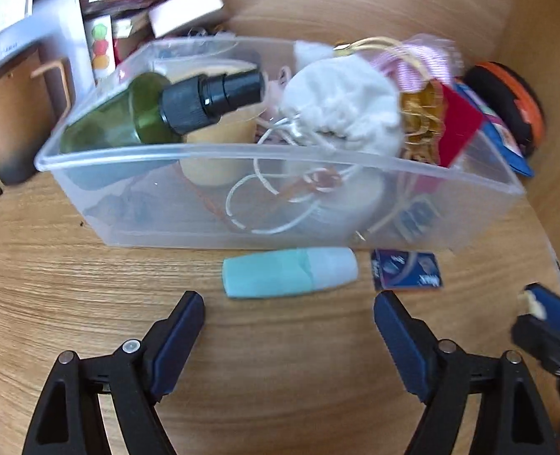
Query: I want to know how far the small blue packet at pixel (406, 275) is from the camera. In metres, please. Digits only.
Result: 0.142
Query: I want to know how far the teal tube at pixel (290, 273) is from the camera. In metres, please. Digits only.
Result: 0.126
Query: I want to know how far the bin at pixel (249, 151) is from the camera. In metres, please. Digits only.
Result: 0.082
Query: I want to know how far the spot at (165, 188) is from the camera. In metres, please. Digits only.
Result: 0.094
